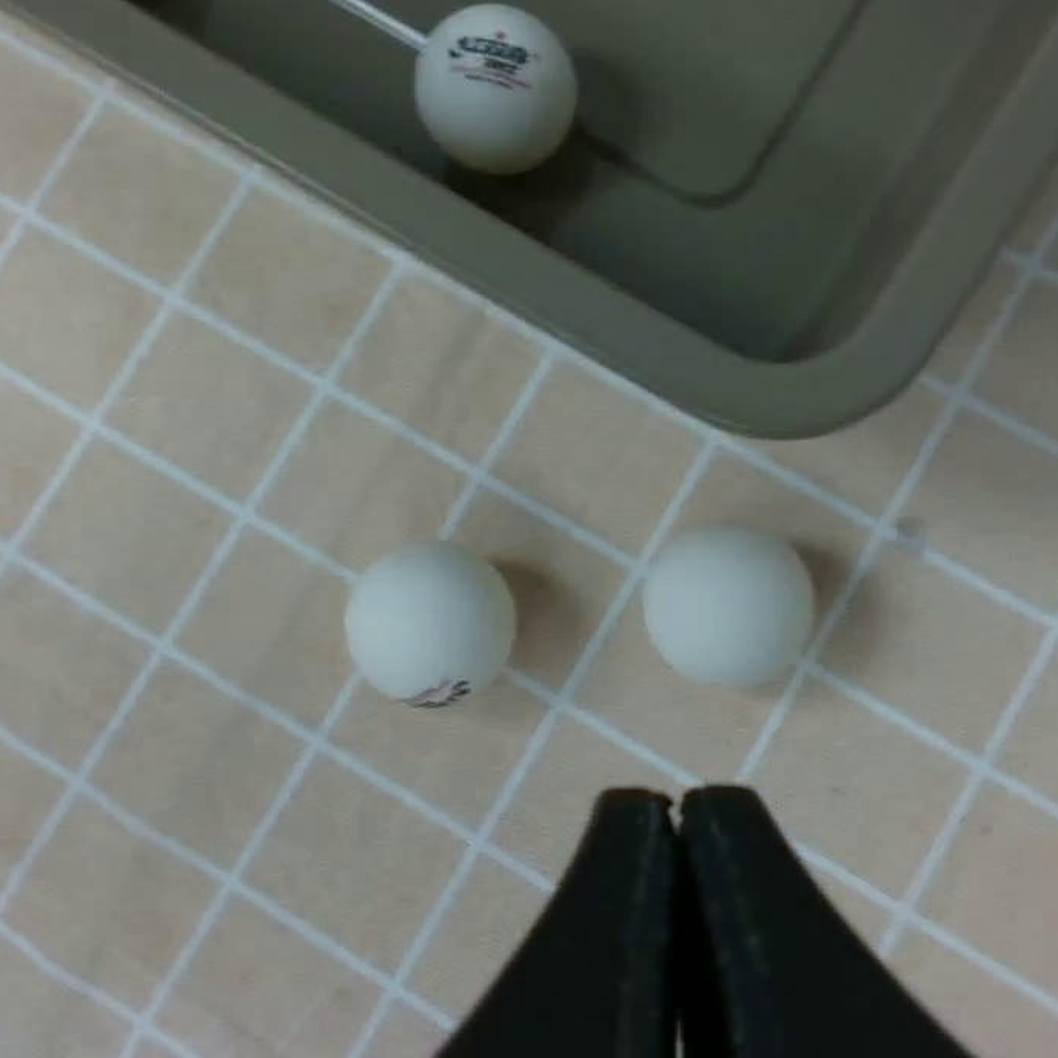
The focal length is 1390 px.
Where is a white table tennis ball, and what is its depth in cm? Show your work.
Pixel: (493, 66)
Edges: (415, 89), (576, 89)
Size in pixels = 576 - 415 = 161 px
Actual size ≈ 4.0 cm
Depth = focal length · actual size / size in pixels = 1390 · 4.0 / 161 = 34.5 cm
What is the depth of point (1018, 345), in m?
0.355
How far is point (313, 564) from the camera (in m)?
0.359
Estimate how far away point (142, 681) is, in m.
0.357
